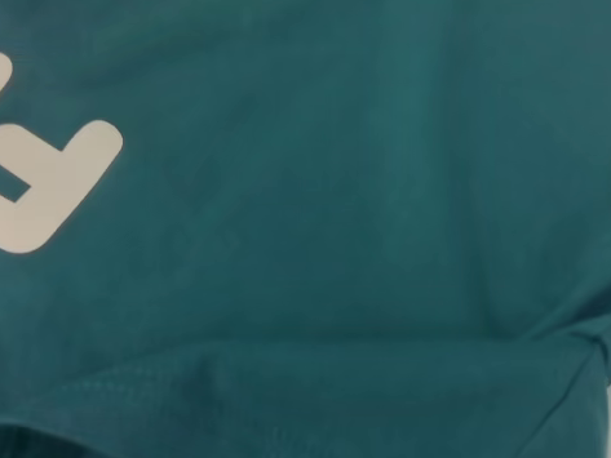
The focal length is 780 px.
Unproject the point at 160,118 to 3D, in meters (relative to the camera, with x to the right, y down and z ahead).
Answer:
(-0.042, -0.033, 0.235)

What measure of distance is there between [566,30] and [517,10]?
0.02m

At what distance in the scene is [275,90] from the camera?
250 millimetres

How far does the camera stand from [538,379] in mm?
224

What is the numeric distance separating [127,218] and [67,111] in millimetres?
36

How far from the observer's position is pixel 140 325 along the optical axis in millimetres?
209

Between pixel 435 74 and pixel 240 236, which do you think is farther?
pixel 435 74

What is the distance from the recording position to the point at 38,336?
0.661 feet

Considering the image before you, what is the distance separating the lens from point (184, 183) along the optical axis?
0.23m

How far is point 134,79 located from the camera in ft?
0.78

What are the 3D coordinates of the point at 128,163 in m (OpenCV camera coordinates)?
(-0.050, -0.019, 0.227)

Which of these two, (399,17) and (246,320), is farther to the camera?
(399,17)

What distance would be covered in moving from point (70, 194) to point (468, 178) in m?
0.12

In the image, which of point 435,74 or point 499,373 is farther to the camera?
point 435,74

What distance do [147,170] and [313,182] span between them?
4.9 centimetres

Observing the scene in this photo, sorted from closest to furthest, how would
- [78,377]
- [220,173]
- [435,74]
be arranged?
[78,377]
[220,173]
[435,74]

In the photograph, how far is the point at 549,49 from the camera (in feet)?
0.95

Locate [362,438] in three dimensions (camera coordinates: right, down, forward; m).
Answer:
(0.015, 0.055, 0.204)

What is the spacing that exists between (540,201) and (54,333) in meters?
0.16

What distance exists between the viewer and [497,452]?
211 mm

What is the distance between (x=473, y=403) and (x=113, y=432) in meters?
0.10

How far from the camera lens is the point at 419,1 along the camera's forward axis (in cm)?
28.0

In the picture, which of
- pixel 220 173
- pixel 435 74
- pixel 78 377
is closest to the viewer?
pixel 78 377
